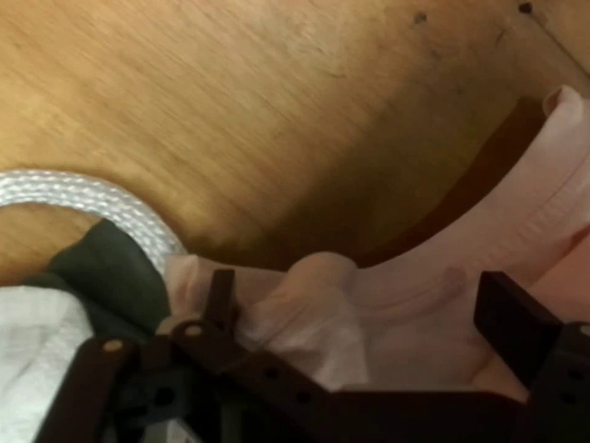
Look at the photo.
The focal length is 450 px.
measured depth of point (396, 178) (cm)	21
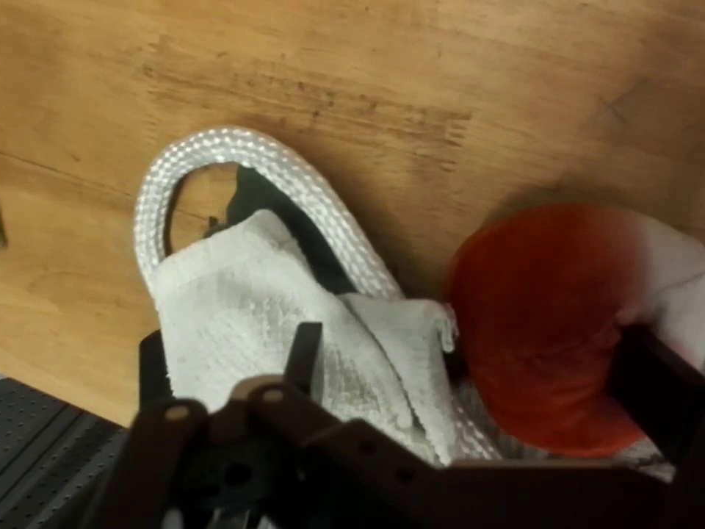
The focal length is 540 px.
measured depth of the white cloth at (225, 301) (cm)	21
